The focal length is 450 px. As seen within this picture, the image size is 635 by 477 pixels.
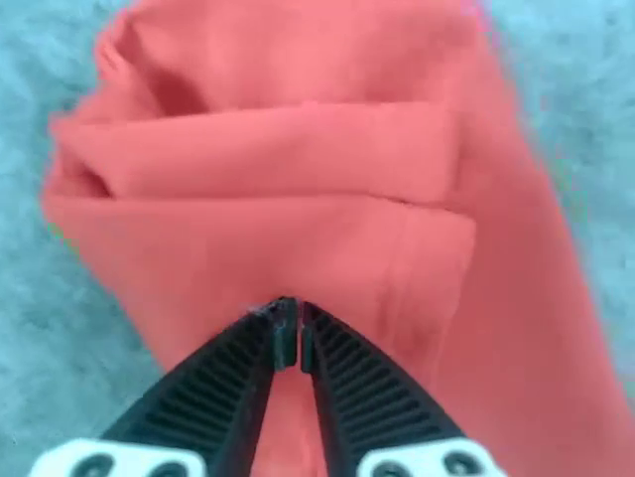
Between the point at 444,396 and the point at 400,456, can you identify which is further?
the point at 444,396

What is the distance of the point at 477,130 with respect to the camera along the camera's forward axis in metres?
0.129

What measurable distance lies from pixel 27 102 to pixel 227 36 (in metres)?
0.057

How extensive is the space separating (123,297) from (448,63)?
112mm

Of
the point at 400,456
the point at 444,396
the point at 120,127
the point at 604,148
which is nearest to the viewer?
the point at 400,456

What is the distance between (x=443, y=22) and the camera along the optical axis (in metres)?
0.119

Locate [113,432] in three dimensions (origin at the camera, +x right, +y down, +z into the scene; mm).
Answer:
(-37, 34, 78)

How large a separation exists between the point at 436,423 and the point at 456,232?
0.069 m

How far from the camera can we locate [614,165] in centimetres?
13.4

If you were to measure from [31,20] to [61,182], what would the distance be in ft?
0.137

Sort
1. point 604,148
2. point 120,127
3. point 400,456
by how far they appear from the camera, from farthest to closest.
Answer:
point 604,148
point 120,127
point 400,456

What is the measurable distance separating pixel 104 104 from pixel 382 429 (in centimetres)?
10.0

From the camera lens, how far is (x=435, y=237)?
0.138m

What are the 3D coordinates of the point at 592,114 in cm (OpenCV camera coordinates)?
(7.6, -3.6, 12.9)

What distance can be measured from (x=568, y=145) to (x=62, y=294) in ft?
0.510

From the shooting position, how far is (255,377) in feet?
0.331

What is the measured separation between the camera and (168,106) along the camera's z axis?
0.386ft

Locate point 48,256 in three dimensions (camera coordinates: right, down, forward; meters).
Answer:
(-0.080, 0.005, 0.129)

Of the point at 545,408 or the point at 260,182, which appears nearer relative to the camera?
the point at 260,182

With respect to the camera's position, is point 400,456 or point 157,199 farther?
point 157,199

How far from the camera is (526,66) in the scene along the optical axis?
0.410 feet

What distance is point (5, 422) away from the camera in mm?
143

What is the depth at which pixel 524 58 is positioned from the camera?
12.4 centimetres
